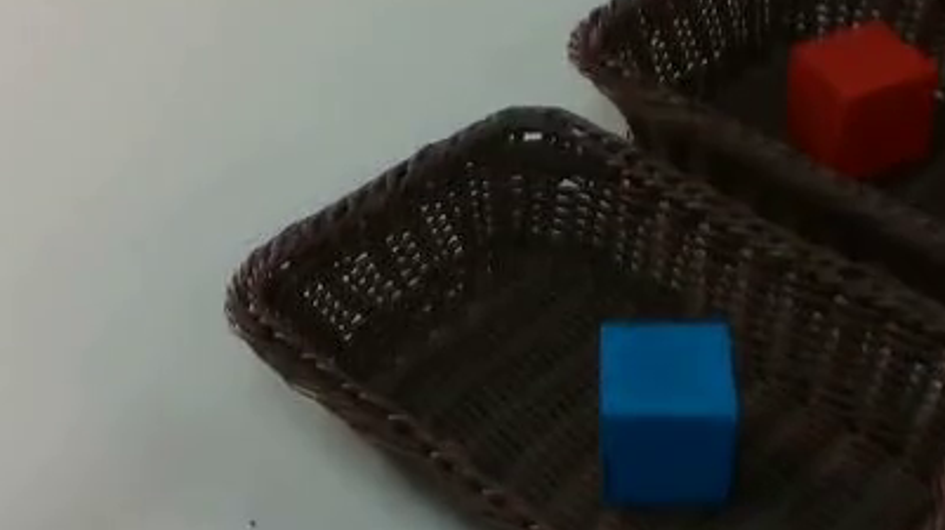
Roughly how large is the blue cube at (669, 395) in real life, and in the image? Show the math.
Real span ≈ 6.9 cm
Opposite edges: (669, 323), (669, 505)
Span in the image = 505 - 323 = 182 px
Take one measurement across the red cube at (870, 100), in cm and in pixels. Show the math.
Real span ≈ 6.6 cm
Opposite edges: (788, 100), (934, 100)
Span in the image = 934 - 788 = 146 px
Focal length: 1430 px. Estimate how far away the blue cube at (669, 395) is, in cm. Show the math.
Distance = focal length · real span / span in the image = 1430 · 6.9 / 182 = 54.2 cm
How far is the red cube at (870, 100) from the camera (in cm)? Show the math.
Distance = focal length · real span / span in the image = 1430 · 6.6 / 146 = 64.6 cm
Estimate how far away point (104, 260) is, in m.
0.678
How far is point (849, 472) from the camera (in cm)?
56.0
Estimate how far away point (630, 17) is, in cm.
69.2
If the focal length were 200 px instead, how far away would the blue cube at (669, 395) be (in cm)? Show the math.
Distance = focal length · real span / span in the image = 200 · 6.9 / 182 = 7.6 cm
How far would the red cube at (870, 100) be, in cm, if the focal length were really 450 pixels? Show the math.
Distance = focal length · real span / span in the image = 450 · 6.6 / 146 = 20.3 cm
